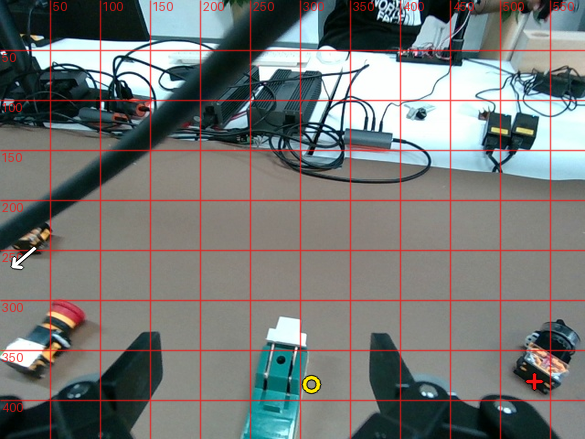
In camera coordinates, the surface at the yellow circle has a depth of 36 cm.
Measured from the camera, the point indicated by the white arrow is 48 cm away.
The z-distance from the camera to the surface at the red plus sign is 35 cm.
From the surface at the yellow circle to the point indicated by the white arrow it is 43 cm.
